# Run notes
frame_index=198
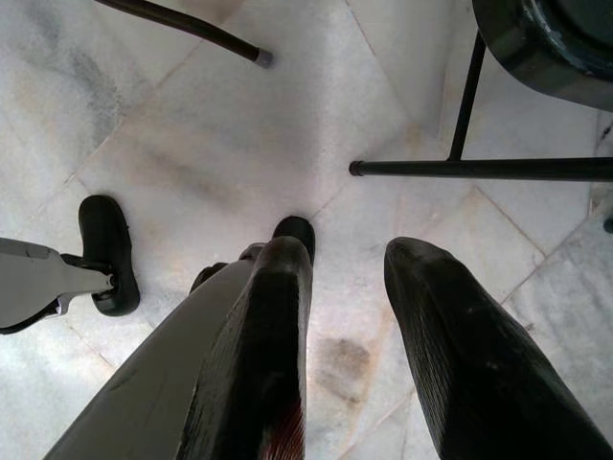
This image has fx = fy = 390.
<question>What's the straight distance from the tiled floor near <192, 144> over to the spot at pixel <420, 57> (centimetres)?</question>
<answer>approx. 39 cm</answer>
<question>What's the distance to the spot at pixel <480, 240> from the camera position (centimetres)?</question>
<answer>approx. 64 cm</answer>
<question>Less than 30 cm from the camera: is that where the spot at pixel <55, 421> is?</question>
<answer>no</answer>
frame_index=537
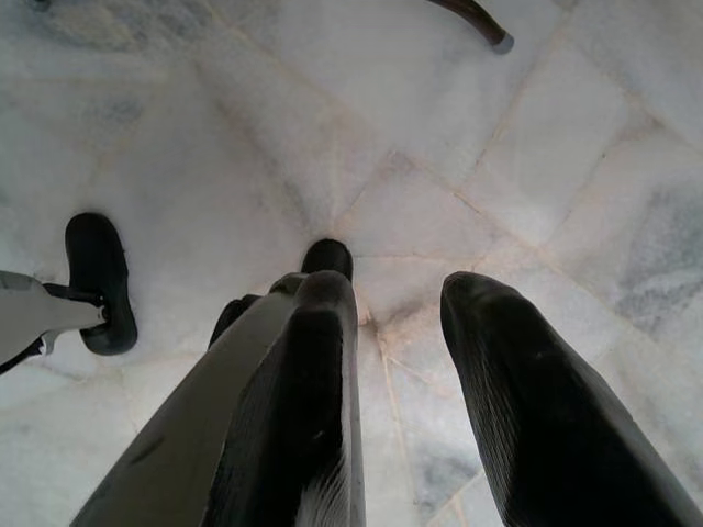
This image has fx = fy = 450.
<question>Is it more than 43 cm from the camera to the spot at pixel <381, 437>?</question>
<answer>yes</answer>
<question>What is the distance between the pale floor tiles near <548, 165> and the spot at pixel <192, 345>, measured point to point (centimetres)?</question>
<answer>approx. 56 cm</answer>
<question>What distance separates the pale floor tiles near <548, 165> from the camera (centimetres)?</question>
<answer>approx. 61 cm</answer>
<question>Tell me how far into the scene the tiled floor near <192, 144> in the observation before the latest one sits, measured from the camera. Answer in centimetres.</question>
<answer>approx. 61 cm</answer>
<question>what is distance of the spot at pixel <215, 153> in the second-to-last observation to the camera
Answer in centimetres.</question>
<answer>approx. 61 cm</answer>
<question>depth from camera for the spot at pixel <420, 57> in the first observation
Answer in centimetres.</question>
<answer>approx. 60 cm</answer>
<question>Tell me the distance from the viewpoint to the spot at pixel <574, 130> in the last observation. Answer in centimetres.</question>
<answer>approx. 61 cm</answer>
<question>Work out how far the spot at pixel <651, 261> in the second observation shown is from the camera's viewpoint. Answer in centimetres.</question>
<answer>approx. 63 cm</answer>
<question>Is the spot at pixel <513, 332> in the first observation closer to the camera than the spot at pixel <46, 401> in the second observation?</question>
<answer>yes</answer>
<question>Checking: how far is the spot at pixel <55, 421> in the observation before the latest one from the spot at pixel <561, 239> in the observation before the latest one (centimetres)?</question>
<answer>approx. 93 cm</answer>
